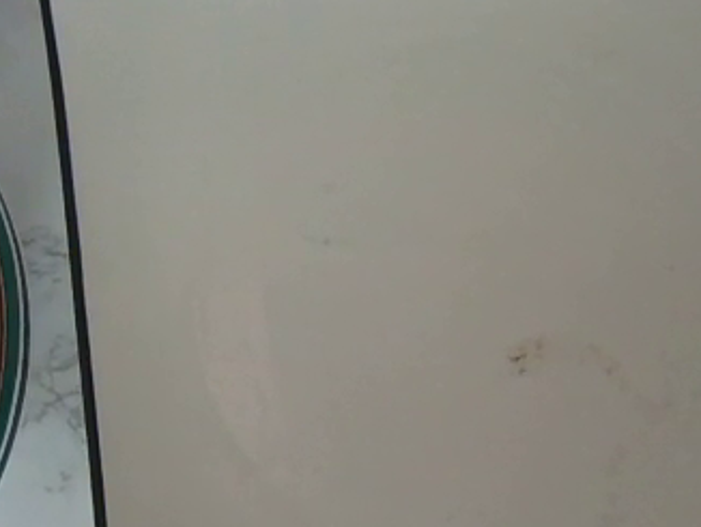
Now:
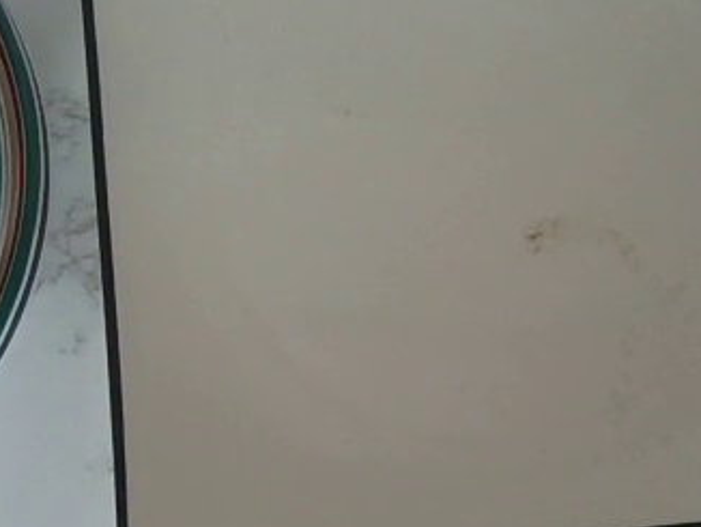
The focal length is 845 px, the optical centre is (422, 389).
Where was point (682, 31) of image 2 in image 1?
[659, 142]
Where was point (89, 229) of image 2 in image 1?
[71, 365]
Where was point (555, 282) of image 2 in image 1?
[541, 400]
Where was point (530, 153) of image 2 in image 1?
[511, 271]
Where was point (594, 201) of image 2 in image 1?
[577, 316]
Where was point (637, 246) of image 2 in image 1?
[622, 360]
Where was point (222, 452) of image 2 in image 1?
out of view
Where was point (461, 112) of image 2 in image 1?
[440, 233]
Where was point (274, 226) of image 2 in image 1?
[257, 356]
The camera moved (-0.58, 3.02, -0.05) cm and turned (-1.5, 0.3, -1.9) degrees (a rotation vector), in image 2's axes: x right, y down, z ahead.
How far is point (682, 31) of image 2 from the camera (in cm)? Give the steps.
Same point in image 1: (659, 142)
Lens distortion: small
Corrected for the turn = (659, 142) rotated by (1.5, -0.3, 1.9) degrees = (665, 126)
Disparity in y = 126 - 31 = 95 px
Pixels from centre = 126 - 389 = -263 px
Depth = (focal length * move down - pixels from centre * move ahead) / disparity = (845 * 3.02 - (-263) * (-0.05)) / 95 = (2551.9 - 13.15) / 95 = 2538.75 / 95 = 26.7 cm
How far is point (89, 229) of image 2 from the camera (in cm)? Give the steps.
Same point in image 1: (71, 365)
Lens distortion: small
Corrected for the turn = (71, 365) rotated by (1.5, -0.3, 1.9) degrees = (67, 331)
Disparity in y = 331 - 229 = 102 px
Pixels from centre = 331 - 389 = -58 px
Depth = (focal length * move down - pixels from centre * move ahead) / disparity = (845 * 3.02 - (-58) * (-0.05)) / 102 = (2551.9 - 2.9) / 102 = 2549 / 102 = 25.0 cm
